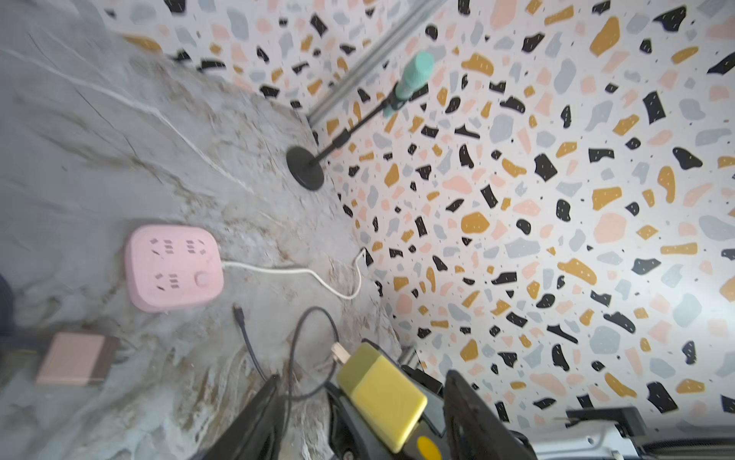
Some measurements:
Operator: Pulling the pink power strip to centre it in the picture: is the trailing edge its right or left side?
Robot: left
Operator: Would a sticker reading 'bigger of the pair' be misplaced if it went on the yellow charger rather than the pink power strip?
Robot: yes
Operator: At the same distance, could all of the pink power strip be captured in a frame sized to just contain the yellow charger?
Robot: no
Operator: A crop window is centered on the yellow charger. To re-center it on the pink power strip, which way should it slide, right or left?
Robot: left
